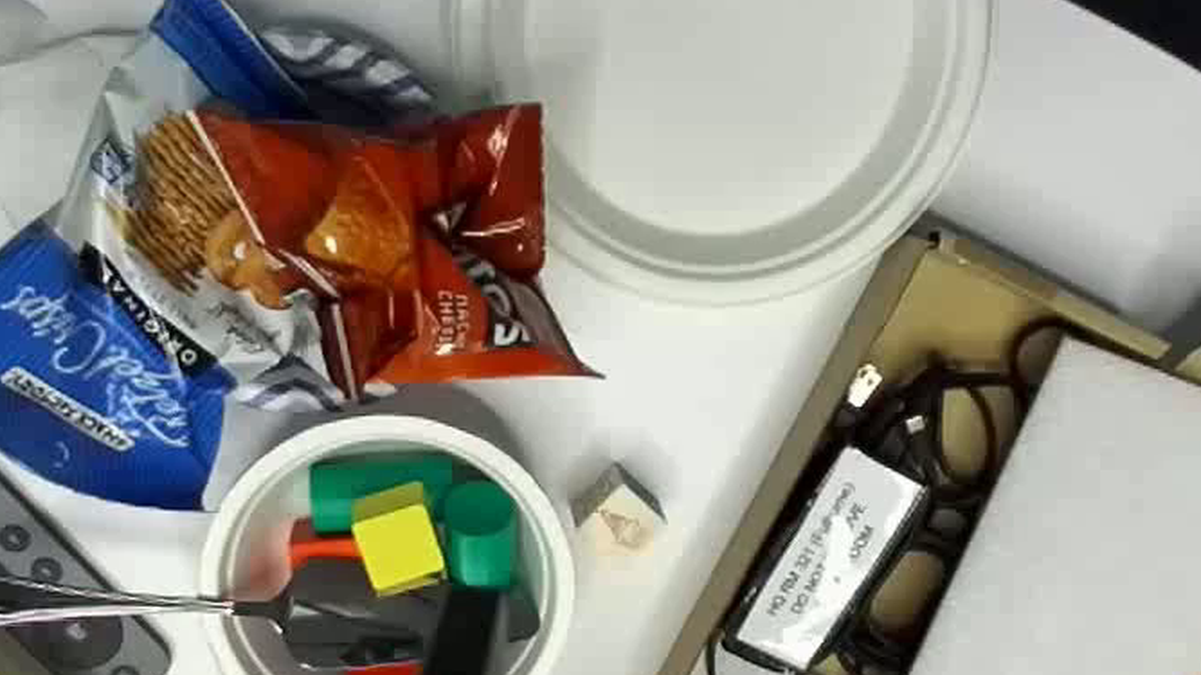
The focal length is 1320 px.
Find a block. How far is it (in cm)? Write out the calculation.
Location: (391, 526)
Edges: (383, 490), (409, 589)
Apparent span = sqrt((409 - 383)**2 + (589 - 490)**2) = 102 px
True span ~ 4.2 cm
Distance = focal length * true span / apparent span = 1320 * 4.2 / 102 = 54.4 cm
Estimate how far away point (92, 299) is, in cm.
47.3
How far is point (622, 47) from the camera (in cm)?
54.4
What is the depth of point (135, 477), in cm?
51.2
